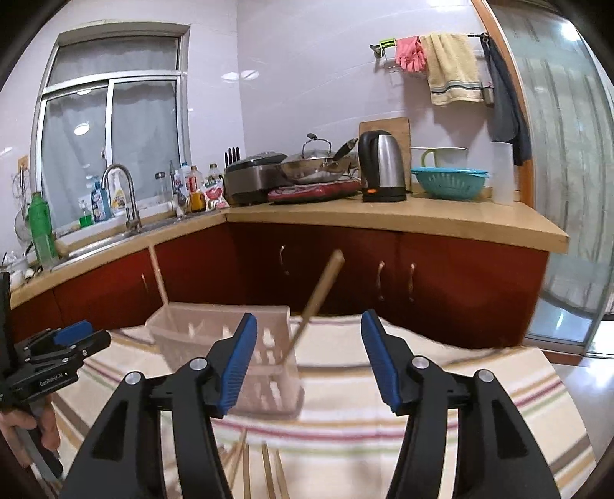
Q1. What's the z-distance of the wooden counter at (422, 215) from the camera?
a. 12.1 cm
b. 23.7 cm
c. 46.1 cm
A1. c

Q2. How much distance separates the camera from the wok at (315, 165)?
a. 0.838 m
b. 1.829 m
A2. a

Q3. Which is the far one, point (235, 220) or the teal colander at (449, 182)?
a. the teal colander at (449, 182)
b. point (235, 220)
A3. b

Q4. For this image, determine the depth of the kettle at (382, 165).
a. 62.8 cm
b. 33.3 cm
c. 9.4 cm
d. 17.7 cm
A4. a

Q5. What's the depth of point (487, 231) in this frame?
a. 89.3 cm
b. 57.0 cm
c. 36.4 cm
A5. c

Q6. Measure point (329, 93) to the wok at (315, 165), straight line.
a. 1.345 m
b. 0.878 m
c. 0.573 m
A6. c

